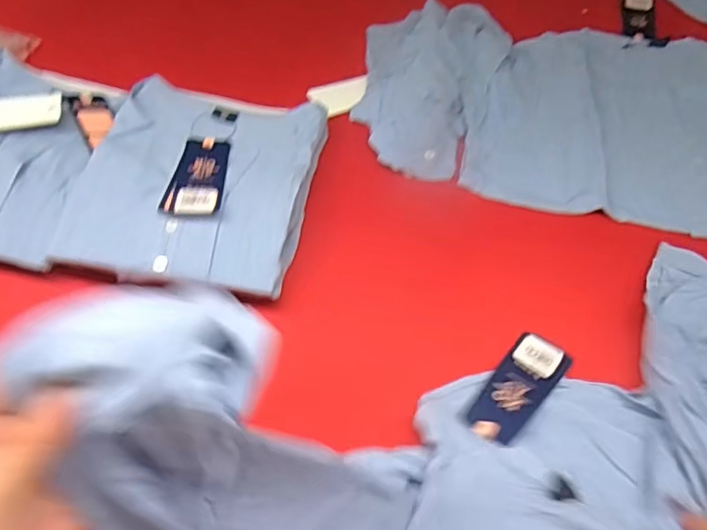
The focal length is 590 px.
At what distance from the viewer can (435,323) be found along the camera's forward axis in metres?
0.580

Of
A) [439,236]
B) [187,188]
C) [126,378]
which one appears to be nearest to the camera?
[126,378]

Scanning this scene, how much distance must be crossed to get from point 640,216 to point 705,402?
23.2 cm

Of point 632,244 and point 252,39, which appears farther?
point 252,39

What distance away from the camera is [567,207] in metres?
0.615

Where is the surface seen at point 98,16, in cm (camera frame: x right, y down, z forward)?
(-44.3, -43.2, 101.6)

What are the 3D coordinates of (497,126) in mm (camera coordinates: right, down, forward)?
(168, -162, 683)

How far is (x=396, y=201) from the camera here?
2.045 ft

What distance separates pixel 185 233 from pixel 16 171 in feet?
0.641

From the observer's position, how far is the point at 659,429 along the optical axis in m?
0.458

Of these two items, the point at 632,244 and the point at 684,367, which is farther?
the point at 632,244

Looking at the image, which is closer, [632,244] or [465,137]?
[632,244]

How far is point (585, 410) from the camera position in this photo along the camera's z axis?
0.474 metres

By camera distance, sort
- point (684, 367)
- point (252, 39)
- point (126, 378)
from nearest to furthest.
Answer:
point (126, 378), point (684, 367), point (252, 39)

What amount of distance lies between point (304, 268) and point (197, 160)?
155 mm

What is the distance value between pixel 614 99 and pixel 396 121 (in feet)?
0.960

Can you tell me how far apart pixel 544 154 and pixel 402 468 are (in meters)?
0.399

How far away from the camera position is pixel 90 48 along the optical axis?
38.86 inches

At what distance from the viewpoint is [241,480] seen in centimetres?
33.0

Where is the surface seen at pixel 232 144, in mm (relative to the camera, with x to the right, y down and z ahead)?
(-127, -126, 612)

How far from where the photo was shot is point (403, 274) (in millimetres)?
592

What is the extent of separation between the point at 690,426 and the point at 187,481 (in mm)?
364

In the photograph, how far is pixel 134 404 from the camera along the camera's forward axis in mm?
245
